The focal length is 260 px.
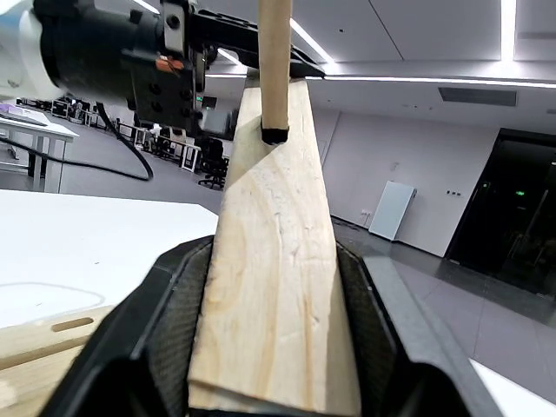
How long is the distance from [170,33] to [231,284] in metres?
0.160

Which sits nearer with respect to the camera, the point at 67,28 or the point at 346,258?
the point at 346,258

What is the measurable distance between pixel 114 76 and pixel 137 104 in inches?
0.83

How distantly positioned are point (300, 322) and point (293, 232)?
0.029 metres

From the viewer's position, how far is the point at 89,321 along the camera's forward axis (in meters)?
0.233

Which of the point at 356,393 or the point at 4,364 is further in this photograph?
the point at 4,364

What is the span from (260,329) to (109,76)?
193mm

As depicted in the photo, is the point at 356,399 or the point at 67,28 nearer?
the point at 356,399

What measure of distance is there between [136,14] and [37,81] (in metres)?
0.081

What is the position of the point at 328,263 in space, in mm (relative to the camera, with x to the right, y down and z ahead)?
(17, 13, 84)

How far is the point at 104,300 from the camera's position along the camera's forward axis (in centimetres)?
29.4

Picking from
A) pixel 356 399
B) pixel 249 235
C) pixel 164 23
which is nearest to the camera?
pixel 356 399

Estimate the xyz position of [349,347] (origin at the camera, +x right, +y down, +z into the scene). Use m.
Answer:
(0.019, 0.033, 0.070)

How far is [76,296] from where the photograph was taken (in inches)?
11.32

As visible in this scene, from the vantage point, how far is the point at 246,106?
13.0 cm

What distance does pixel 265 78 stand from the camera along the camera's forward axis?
0.097 meters

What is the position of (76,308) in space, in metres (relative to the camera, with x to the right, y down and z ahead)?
(-0.204, 0.087, 0.270)

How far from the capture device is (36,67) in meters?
0.168

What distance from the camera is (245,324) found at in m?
0.072

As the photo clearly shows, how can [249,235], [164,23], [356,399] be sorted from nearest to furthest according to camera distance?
[356,399] < [249,235] < [164,23]

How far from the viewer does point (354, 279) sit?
7.3 centimetres

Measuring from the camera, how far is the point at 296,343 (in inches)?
2.77
